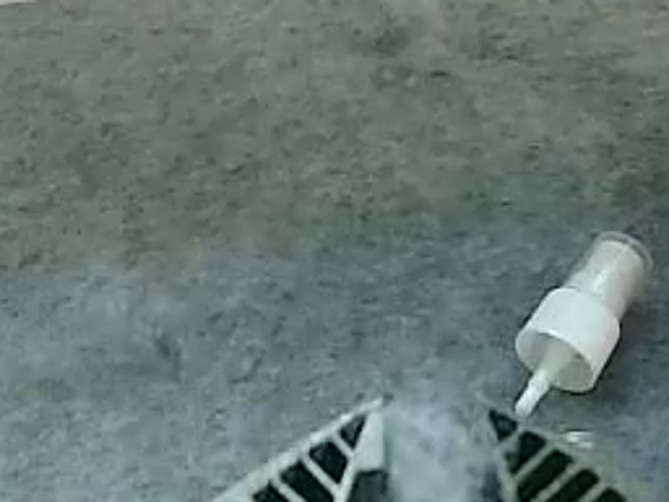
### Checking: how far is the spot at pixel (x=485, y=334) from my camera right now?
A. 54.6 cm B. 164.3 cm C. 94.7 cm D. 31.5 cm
D

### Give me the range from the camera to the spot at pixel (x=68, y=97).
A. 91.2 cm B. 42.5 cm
B

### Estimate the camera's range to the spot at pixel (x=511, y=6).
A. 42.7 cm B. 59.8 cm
A

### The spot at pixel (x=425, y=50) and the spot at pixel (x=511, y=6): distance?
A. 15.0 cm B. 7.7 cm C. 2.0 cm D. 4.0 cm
D

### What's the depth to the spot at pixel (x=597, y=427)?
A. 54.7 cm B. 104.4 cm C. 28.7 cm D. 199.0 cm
C

